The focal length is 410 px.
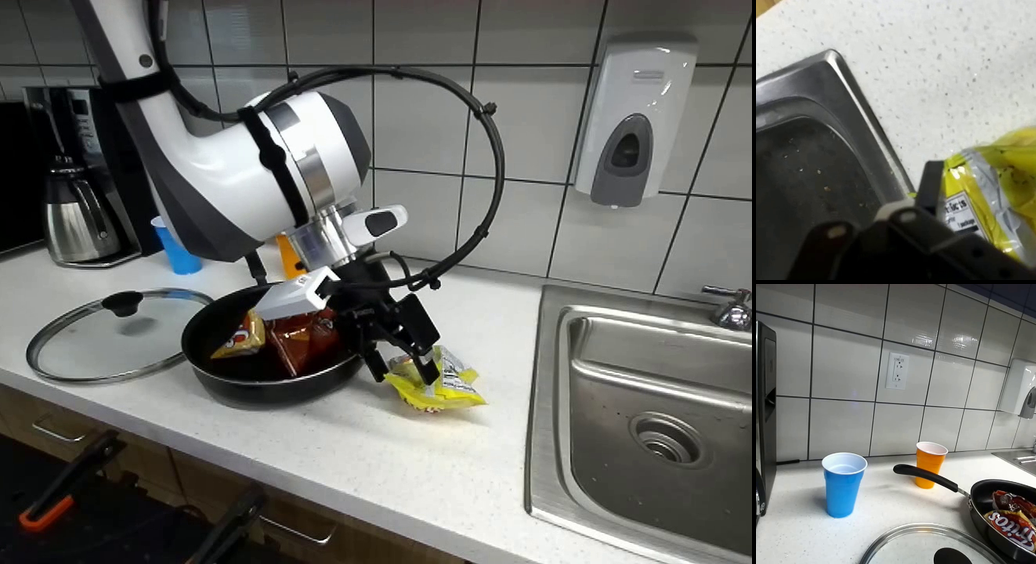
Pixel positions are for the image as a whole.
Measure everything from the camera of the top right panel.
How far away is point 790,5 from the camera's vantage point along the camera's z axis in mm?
296

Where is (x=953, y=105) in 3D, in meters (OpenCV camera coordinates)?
(0.034, -0.021, 0.239)

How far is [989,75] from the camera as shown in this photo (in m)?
0.21

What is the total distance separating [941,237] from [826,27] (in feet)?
0.70

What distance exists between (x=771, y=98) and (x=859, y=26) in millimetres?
125

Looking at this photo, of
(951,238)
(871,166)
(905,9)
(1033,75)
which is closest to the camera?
(951,238)

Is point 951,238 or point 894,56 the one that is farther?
point 894,56

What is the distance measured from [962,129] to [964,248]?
0.508ft

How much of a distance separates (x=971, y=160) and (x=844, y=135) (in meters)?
0.15

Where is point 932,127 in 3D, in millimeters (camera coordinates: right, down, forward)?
(24, -8, 258)

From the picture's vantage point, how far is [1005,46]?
0.663 ft

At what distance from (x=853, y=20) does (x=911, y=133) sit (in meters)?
0.08

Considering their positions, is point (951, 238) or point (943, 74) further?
point (943, 74)

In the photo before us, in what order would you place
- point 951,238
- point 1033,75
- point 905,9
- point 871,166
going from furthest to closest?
point 871,166, point 905,9, point 1033,75, point 951,238

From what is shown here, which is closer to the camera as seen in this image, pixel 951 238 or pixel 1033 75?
pixel 951 238

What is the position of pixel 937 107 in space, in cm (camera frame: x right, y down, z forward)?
(2.5, -2.0, 24.9)

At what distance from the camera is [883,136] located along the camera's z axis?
0.29 meters

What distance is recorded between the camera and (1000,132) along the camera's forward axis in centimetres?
22.6

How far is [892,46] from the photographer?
0.827 feet

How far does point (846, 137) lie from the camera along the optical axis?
0.32m

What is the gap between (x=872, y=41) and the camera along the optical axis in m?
0.26

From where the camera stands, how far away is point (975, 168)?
177mm

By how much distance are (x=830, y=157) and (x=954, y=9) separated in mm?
188
